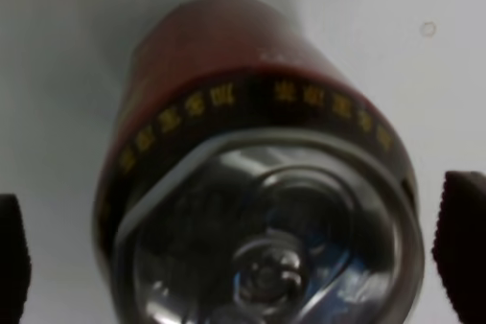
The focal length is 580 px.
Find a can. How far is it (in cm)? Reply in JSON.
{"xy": [256, 181], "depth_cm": 9.5}
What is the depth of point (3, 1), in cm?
19.4
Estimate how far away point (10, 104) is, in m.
0.20
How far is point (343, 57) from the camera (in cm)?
20.0
